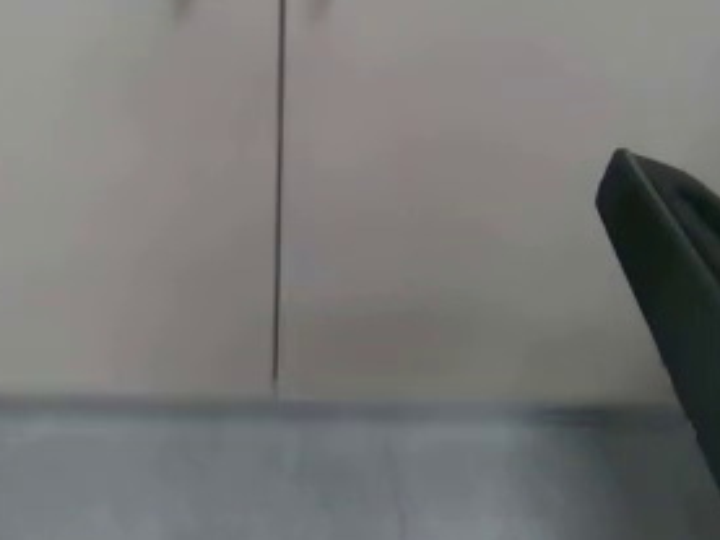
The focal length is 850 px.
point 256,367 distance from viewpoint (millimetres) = 724
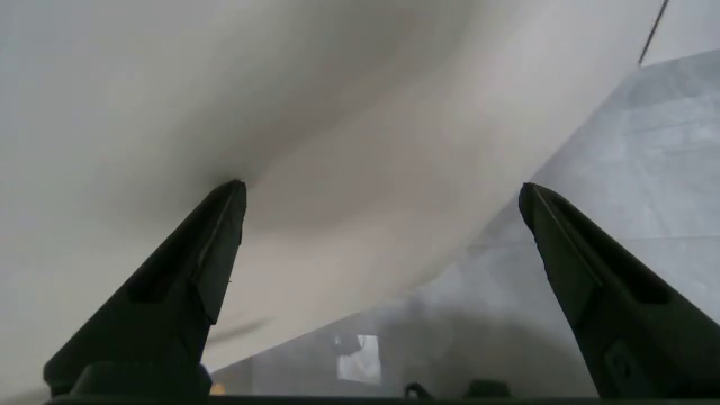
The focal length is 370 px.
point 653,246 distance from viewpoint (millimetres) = 528
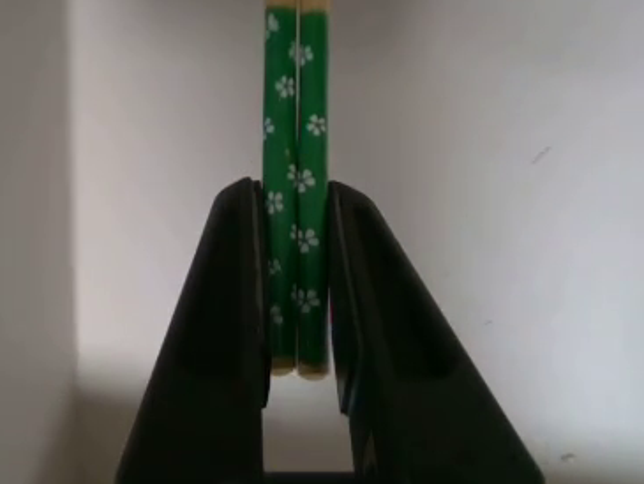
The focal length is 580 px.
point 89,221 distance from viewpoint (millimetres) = 250
